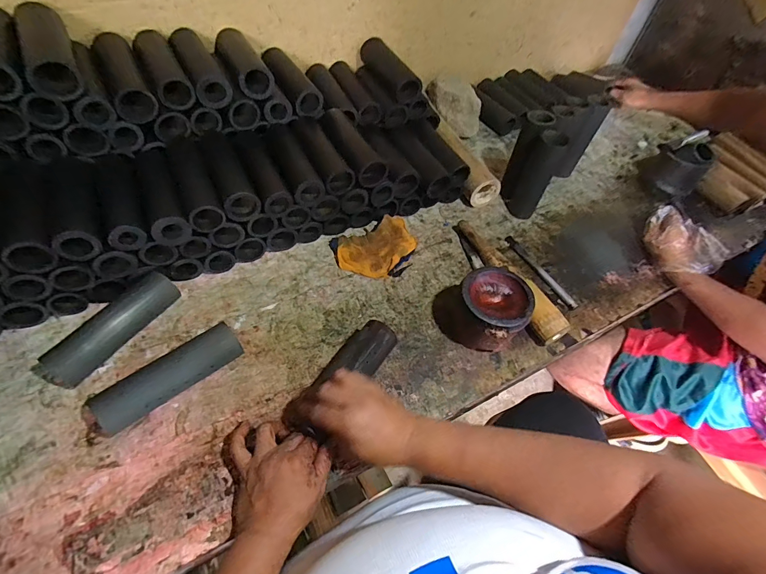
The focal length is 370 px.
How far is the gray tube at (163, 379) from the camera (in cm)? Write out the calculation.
Edges: (89, 423), (237, 337)
Real span ≈ 23.0 cm
Apparent span = √((237 - 89)² + (423 - 337)²) = 171 px
Depth = focal length · real span / apparent span = 370 · 23.0 / 171 = 49.8 cm
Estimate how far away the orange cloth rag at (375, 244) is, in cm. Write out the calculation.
Edges: (340, 269), (414, 236)
Real span ≈ 15.3 cm
Apparent span = √((414 - 340)² + (269 - 236)²) = 81 px
Depth = focal length · real span / apparent span = 370 · 15.3 / 81 = 69.9 cm
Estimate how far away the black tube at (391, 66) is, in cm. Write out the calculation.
Edges: (365, 41), (416, 98)
Real span ≈ 16.2 cm
Apparent span = √((416 - 365)² + (98 - 41)²) = 76 px
Depth = focal length · real span / apparent span = 370 · 16.2 / 76 = 78.9 cm
